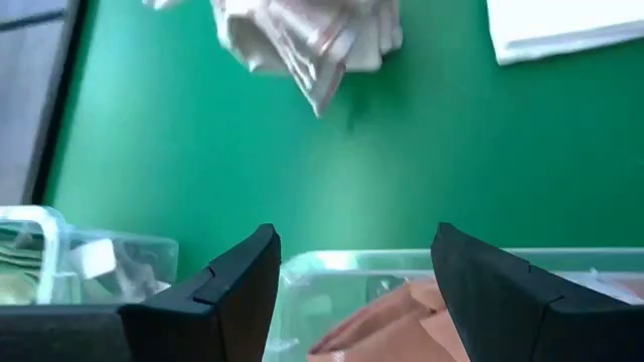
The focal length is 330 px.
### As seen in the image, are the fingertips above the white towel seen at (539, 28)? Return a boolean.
False.

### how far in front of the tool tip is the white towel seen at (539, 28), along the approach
Approx. 208 millimeters.

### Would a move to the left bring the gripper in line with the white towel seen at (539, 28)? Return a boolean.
False

